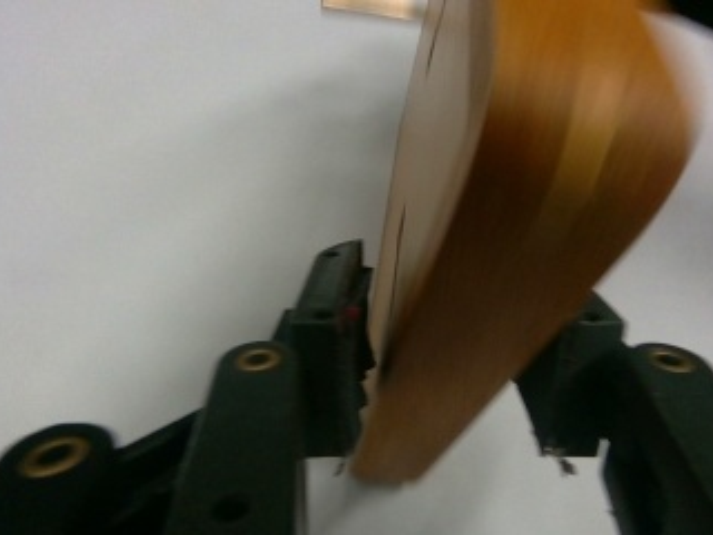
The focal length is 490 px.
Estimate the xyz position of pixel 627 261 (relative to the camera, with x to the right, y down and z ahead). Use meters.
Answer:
(0.114, -0.002, 0.195)

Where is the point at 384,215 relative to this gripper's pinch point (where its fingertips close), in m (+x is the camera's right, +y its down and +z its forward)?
(-0.006, -0.023, 0.084)

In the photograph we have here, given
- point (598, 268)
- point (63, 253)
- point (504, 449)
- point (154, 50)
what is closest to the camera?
point (598, 268)

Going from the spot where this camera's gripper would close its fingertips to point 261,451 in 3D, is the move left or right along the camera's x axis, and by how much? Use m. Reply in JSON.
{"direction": "left", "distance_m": 0.029}

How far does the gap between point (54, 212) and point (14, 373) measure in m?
0.061

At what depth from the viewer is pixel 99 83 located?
224 mm

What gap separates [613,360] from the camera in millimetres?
73

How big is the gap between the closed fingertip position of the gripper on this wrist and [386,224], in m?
0.073

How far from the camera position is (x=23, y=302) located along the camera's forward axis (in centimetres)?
15.6

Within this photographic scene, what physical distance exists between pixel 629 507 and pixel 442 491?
77mm

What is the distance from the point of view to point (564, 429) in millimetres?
78

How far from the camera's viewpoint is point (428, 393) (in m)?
0.079

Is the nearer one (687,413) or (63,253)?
(687,413)

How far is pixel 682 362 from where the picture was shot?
0.224 ft

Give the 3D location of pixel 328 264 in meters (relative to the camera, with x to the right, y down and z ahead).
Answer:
(-0.005, -0.001, 0.099)

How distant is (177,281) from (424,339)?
119mm

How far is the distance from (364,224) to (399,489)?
98 mm

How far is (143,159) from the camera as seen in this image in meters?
0.198

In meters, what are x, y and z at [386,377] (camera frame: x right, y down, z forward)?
(0.005, 0.018, 0.080)

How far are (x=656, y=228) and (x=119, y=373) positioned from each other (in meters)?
0.220

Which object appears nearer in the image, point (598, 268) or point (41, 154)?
point (598, 268)

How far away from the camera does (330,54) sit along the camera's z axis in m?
0.262

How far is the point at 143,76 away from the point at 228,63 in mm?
40

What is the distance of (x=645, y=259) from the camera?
0.644 ft

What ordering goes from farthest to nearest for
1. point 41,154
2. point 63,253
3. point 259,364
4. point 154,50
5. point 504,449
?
point 154,50, point 41,154, point 63,253, point 504,449, point 259,364

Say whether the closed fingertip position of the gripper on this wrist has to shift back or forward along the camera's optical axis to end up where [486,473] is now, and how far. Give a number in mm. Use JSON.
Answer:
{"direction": "forward", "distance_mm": 27}
